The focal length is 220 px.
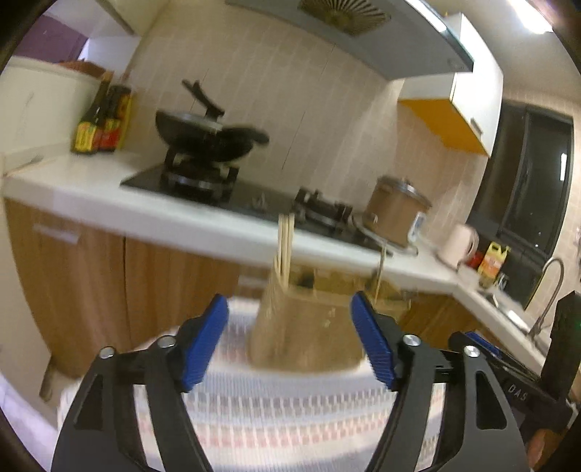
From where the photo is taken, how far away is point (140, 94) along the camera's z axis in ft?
1.968

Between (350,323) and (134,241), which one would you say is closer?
(350,323)

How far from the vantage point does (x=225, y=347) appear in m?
0.275

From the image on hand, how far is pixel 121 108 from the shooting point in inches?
20.41

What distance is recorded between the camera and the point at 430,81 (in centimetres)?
69.8

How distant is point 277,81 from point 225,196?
1.974 feet

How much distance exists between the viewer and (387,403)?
9.84 inches

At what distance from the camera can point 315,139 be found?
90.3 cm

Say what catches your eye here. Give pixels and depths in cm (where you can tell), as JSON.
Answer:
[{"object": "black wok", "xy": [211, 138], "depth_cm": 43.6}, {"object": "white counter", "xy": [109, 203], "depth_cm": 27.3}, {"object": "white patterned cloth", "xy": [291, 418], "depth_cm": 20.5}, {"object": "tan utensil holder", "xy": [309, 327], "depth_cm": 23.3}, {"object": "tap", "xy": [536, 327]}]

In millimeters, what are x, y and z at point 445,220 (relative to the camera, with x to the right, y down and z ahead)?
(935, -124, 1109)

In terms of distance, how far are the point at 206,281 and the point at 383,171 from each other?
103.3cm

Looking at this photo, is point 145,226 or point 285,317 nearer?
point 285,317

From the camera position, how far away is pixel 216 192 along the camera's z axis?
0.524 metres

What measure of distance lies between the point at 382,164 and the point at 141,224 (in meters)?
1.100

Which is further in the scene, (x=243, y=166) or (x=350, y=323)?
(x=243, y=166)

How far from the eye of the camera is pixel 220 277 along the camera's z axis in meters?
0.397

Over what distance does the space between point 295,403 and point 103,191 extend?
0.453m

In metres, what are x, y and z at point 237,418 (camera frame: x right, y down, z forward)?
(-0.059, 0.197, 0.186)
